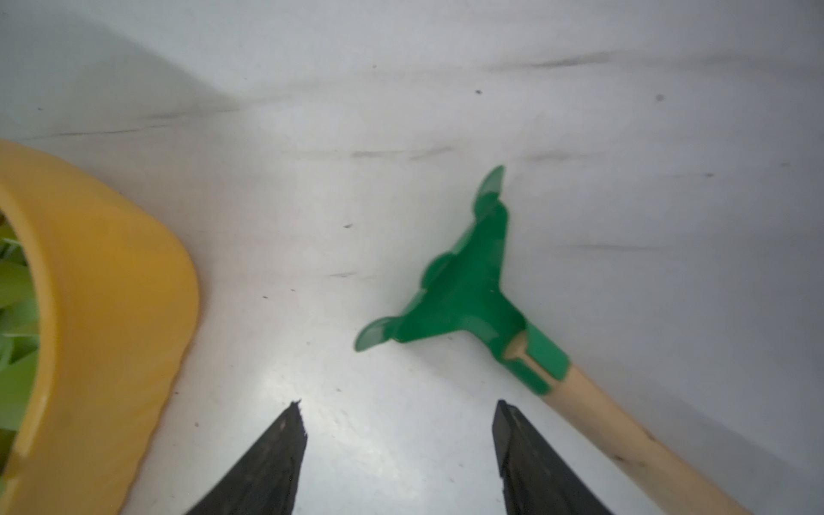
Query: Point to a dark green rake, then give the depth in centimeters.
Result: <464, 285>, 12.1 centimeters
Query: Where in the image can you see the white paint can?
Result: This photo doesn't show any white paint can.
